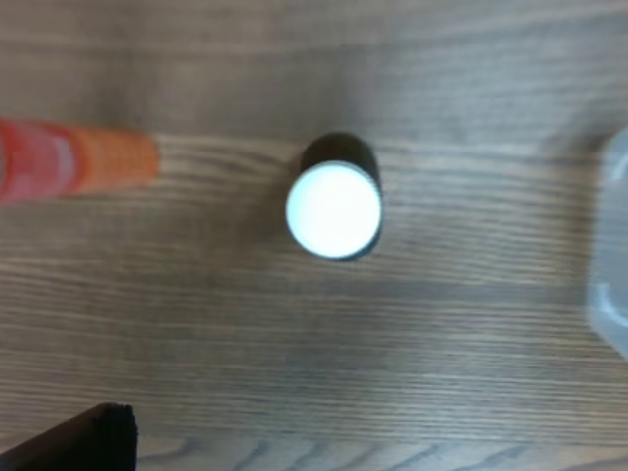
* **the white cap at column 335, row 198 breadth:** 3 centimeters
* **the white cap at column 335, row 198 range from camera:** 17 centimeters
